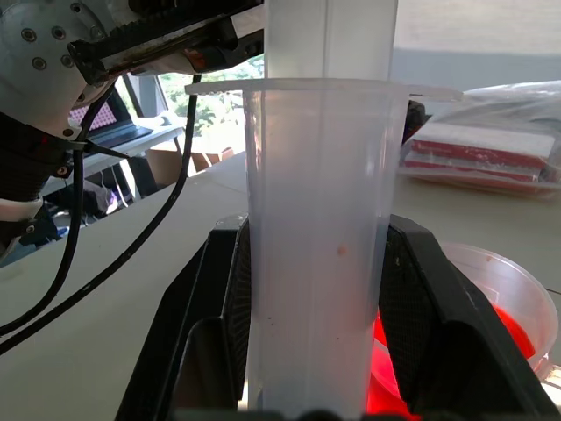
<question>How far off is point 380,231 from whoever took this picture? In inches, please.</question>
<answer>Approximately 3.1 in.</answer>
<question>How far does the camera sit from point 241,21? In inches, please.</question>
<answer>Approximately 4.3 in.</answer>
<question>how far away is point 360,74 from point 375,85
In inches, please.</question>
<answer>Approximately 0.3 in.</answer>
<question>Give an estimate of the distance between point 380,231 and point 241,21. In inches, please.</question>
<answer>Approximately 3.1 in.</answer>
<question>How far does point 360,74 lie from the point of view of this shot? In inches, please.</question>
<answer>Approximately 2.9 in.</answer>
